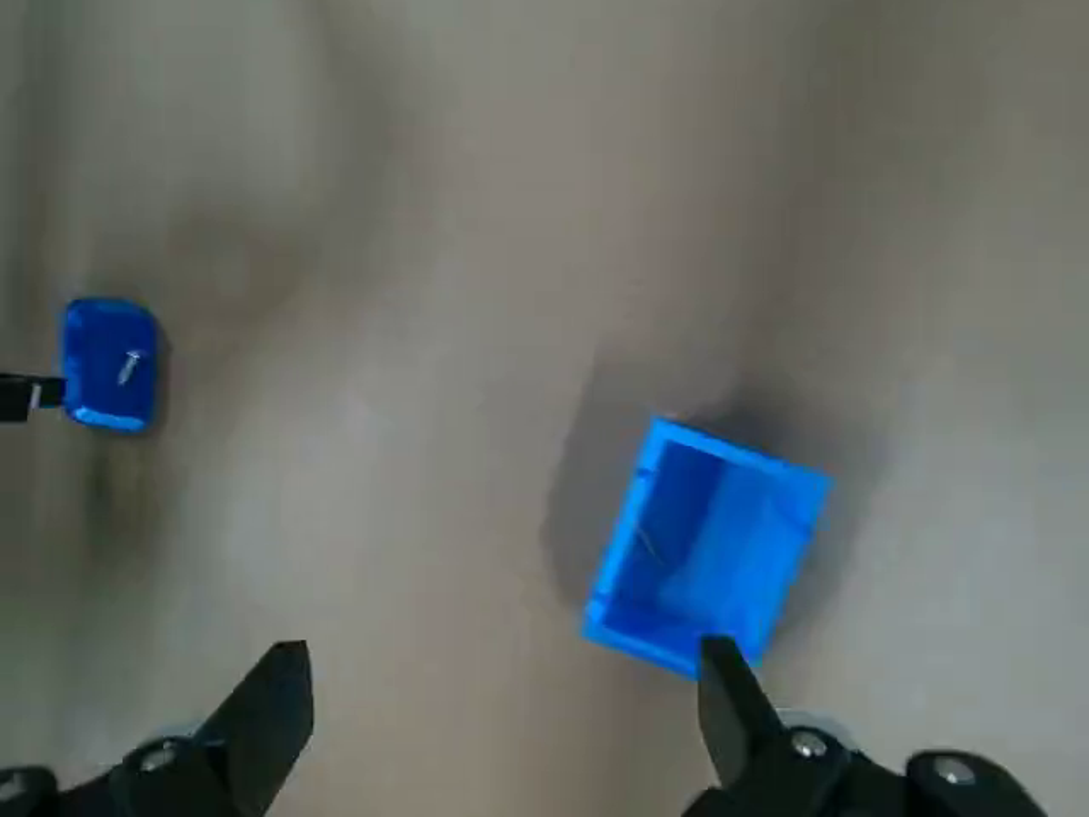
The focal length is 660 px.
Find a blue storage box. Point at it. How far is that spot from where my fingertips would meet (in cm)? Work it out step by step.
Where the fingertips would meet: pixel (510, 642), depth ≈ 15.6 cm
Blue storage box: pixel (717, 519), depth ≈ 48.5 cm
Forward = object depth - fingertip depth = 48.5 - 15.6 = 32.9 cm
Right of the fingertips ≈ 13.4 cm
Down from the fingertips ≈ 2.5 cm
Straight-line distance = sqrt(forward^2 + right^2 + down^2) = sqrt(32.9^2 + 13.4^2 + 2.5^2) = 35.6 cm
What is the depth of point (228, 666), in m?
0.586
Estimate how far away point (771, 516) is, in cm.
46.8
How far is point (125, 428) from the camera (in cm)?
55.7
